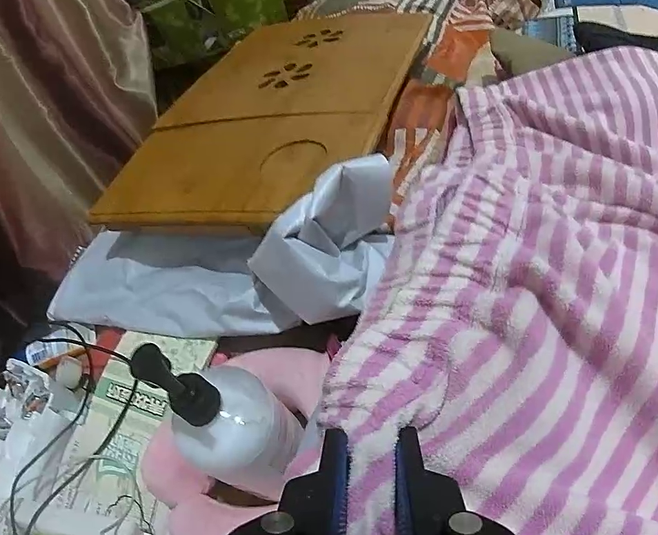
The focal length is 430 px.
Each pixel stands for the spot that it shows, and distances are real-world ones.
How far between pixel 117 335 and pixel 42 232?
88.5 cm

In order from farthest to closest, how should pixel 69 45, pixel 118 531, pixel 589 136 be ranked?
pixel 69 45 → pixel 118 531 → pixel 589 136

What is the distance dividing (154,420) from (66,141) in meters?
1.12

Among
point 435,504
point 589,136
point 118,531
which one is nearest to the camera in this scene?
point 435,504

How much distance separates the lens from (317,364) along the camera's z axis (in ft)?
1.04

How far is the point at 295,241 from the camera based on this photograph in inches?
11.62

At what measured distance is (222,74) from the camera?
60.0 centimetres

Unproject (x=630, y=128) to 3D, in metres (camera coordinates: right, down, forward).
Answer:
(0.186, -0.098, 0.210)

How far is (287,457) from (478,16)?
85.5 cm

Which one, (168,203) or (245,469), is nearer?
(245,469)

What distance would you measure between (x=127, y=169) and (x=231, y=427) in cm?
40.4

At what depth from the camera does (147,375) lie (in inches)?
7.32

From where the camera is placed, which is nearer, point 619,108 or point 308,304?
point 619,108

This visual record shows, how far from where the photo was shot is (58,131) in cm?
106.2

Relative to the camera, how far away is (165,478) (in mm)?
292

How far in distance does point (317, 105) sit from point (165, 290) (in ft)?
0.87

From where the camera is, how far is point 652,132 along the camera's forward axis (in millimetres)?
204

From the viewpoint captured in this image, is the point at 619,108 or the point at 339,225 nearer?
the point at 619,108

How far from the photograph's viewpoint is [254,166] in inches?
16.36

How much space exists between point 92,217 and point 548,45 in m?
0.54

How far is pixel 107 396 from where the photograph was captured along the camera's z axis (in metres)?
0.39

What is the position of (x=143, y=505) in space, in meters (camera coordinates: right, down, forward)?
(-0.175, 0.205, 0.313)

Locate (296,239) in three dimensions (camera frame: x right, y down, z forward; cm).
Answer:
(-2.3, -2.0, 29.6)
